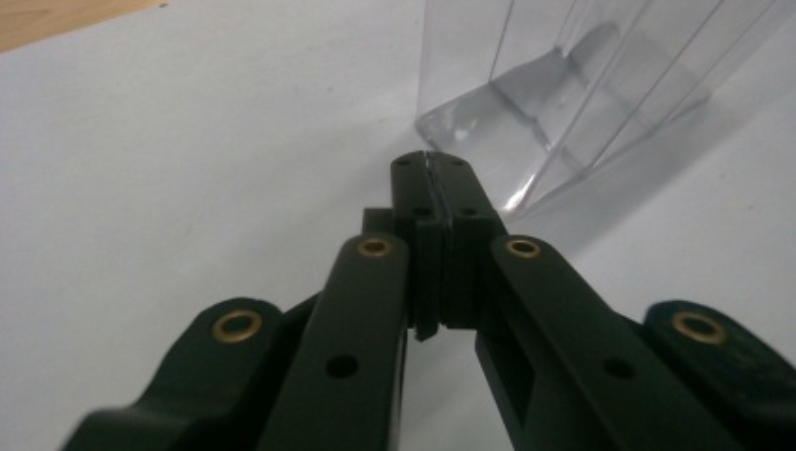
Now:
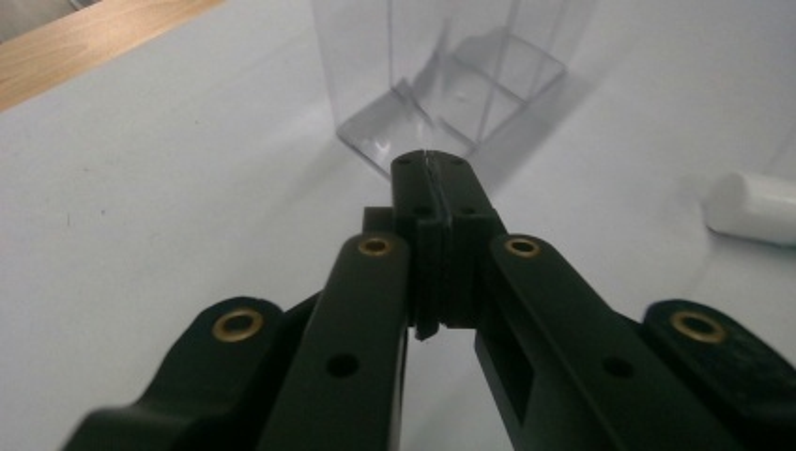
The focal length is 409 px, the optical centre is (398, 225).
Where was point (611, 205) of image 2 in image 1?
out of view
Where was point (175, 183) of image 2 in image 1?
[399, 65]
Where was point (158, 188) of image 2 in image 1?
[383, 67]
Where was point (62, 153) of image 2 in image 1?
[286, 20]
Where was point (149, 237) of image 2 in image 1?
[378, 109]
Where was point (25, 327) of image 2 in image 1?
[266, 167]
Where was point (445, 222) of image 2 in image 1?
on the gripper
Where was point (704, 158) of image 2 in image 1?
out of view
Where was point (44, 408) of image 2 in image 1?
[291, 242]
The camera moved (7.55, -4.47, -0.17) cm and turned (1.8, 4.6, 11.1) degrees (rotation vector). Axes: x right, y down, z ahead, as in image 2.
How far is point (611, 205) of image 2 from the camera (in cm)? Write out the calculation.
Same point in image 1: out of view, so can't triangulate
Depth by eye: about 18.1 cm
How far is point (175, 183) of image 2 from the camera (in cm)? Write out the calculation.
Same point in image 1: (399, 65)
Lens distortion: small
With the camera's turn undone = (399, 65) rotated by (-1.8, -4.6, -11.1) degrees = (337, 85)
Parallax in x = 337 - 175 = 162 px
Pixels from centre = 337 - 398 = -61 px
Depth = (focal length * move right - pixels from centre * move ahead) / parallax = (409 * 7.55 - (-61) * (-0.17)) / 162 = (3087.95 - 10.37) / 162 = 3077.58 / 162 = 19.0 cm
